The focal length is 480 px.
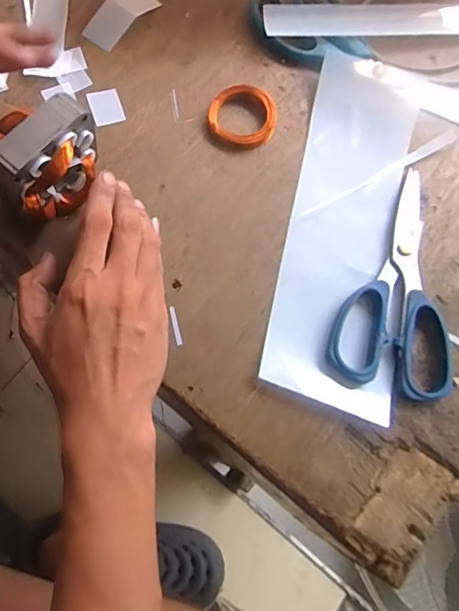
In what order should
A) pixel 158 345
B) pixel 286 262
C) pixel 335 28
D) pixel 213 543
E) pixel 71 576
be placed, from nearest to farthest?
pixel 71 576 → pixel 158 345 → pixel 286 262 → pixel 335 28 → pixel 213 543

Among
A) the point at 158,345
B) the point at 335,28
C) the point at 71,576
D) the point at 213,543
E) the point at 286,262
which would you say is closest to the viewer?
the point at 71,576

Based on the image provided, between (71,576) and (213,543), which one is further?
(213,543)

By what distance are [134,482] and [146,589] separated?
0.181 feet

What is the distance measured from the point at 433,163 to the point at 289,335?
20.0 cm

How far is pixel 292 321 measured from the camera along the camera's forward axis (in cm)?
37.0

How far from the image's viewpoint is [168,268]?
36.3cm

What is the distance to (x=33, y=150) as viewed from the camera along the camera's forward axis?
27.8 centimetres

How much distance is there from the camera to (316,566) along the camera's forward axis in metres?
0.831

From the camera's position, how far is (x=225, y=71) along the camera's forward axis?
410mm

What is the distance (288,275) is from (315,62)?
197mm

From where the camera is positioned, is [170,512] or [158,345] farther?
[170,512]

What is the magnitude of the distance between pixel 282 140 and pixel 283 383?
20.1 cm

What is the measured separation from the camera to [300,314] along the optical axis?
1.223ft

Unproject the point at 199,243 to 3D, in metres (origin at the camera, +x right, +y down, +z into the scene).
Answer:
(-0.027, -0.051, 0.372)

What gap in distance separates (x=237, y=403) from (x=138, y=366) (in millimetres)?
81

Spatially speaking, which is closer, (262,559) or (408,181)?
(408,181)

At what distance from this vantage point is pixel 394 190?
0.412 m

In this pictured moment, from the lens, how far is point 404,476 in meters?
0.372

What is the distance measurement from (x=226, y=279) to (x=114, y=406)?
0.130 m

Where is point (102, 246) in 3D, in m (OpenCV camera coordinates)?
(-0.084, -0.040, 0.297)

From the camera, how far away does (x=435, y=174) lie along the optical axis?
16.79 inches

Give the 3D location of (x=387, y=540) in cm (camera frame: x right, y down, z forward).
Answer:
(9.7, 15.0, 36.1)
